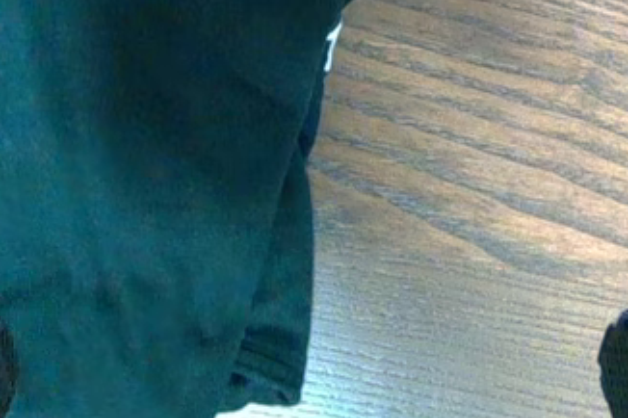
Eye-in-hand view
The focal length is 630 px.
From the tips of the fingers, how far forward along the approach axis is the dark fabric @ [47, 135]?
8.8 centimeters.
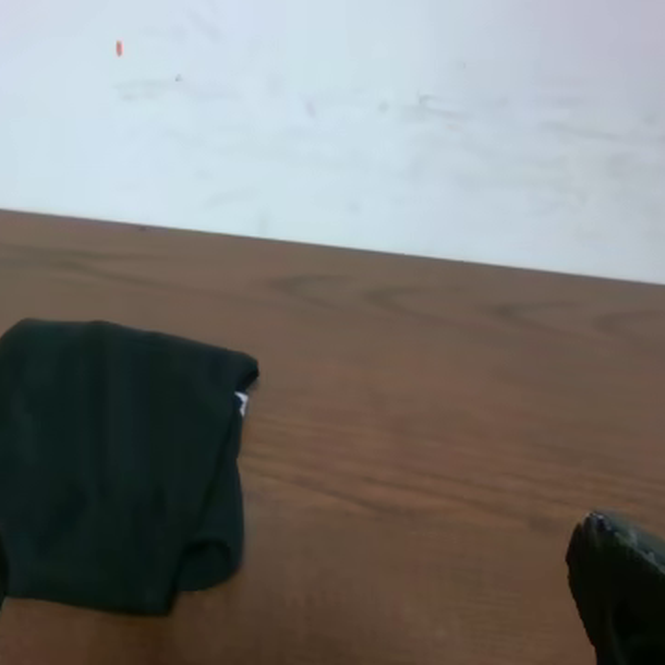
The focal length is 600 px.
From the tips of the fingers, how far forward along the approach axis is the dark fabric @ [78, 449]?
17.0 centimeters.
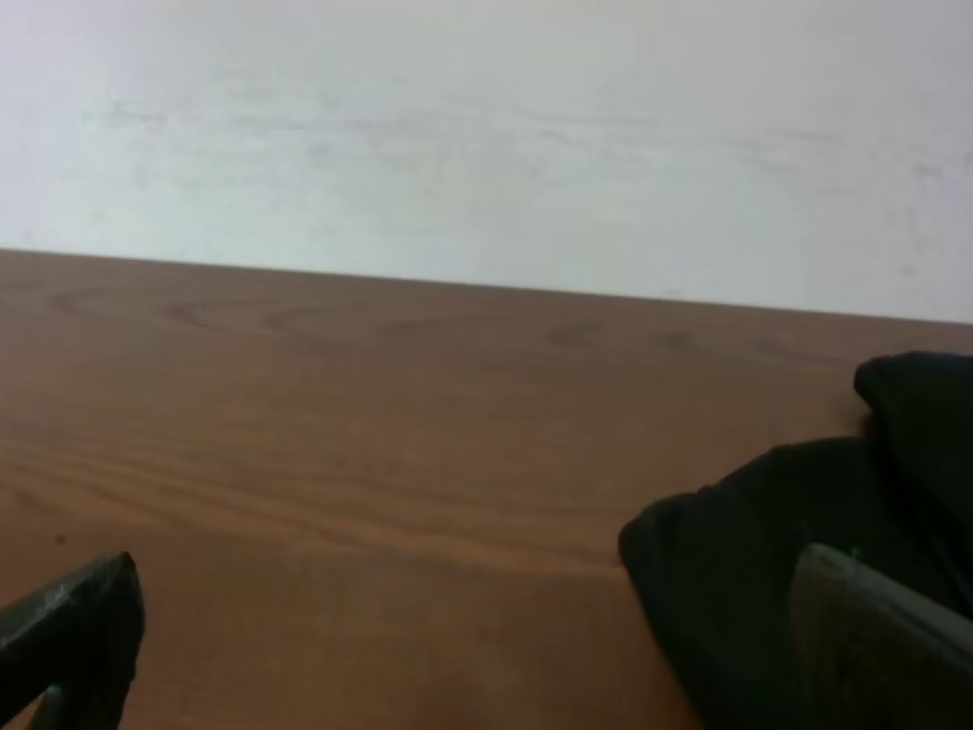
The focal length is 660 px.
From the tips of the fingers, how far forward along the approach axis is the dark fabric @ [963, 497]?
20.0 centimeters.
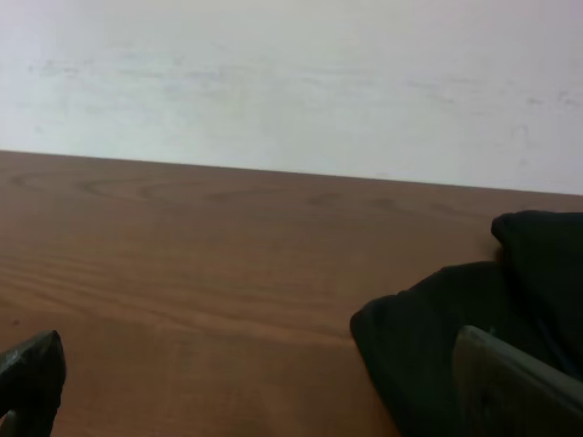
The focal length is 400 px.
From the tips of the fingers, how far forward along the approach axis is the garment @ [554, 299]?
19.9 centimeters.
